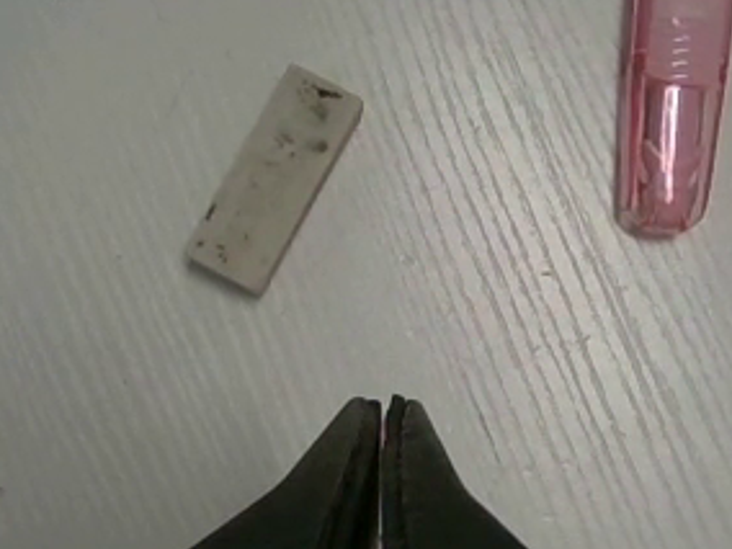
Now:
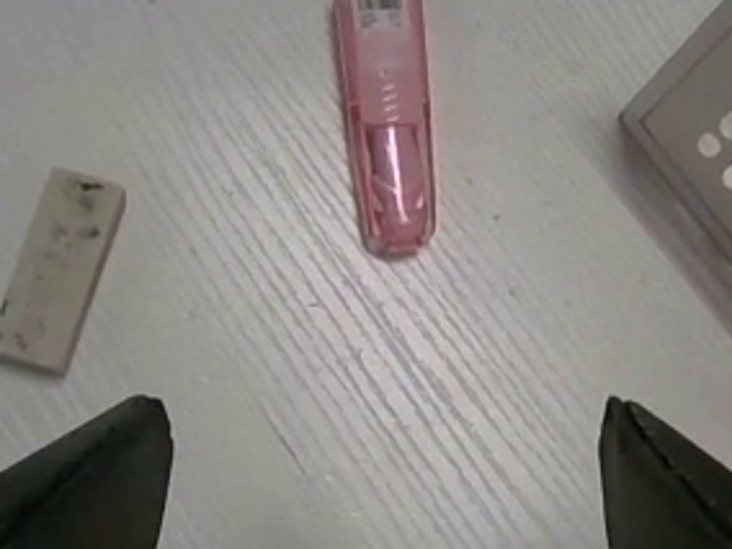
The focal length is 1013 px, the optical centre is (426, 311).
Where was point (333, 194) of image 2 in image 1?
[592, 151]
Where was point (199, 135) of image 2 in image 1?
[455, 55]
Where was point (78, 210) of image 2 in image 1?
[309, 117]
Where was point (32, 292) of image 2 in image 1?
[243, 200]
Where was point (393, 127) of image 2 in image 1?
[678, 86]
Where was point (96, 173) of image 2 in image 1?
[335, 79]
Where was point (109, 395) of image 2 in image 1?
[304, 333]
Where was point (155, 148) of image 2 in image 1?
[404, 61]
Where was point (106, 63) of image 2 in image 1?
out of view
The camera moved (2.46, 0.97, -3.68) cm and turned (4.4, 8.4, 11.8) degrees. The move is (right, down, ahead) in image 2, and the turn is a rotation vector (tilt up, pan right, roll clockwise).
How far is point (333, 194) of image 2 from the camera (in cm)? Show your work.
Same point in image 1: (592, 151)
Lens distortion: small
Without the rotation = (592, 151) rotated by (-4.4, -8.4, -11.8) degrees = (415, 216)
Shift in x = 415 − 333 = 82 px
Pixels from centre = 415 − 426 = -11 px
Depth = (focal length × move right − pixels from centre × move ahead) / shift = (1013 × 2.46 − (-11) × (-3.68)) / 82 = (2491.98 − 40.48) / 82 = 2451.5 / 82 = 29.9 cm
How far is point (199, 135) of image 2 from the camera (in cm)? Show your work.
Same point in image 1: (455, 55)
Lens distortion: small
Without the rotation = (455, 55) rotated by (-4.4, -8.4, -11.8) degrees = (263, 149)
Shift in x = 263 − 199 = 64 px
Pixels from centre = 263 − 426 = -163 px
Depth = (focal length × move right − pixels from centre × move ahead) / shift = (1013 × 2.46 − (-163) × (-3.68)) / 64 = (2491.98 − 599.84) / 64 = 1892.14 / 64 = 29.6 cm
